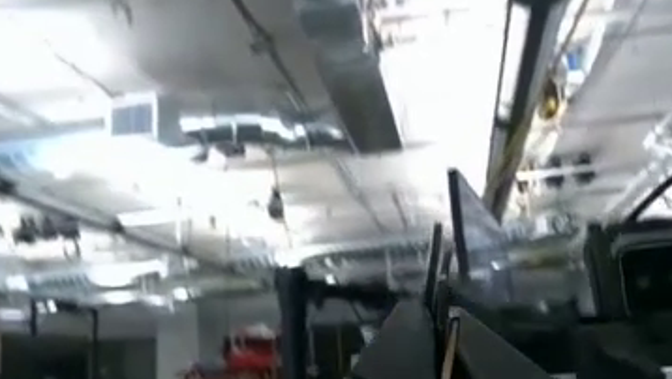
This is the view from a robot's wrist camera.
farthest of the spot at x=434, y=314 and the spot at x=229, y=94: the spot at x=229, y=94
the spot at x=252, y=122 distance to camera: 13.7 feet
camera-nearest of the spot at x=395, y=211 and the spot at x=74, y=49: the spot at x=74, y=49
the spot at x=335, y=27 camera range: 10.4 feet
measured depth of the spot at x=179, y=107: 13.4 feet
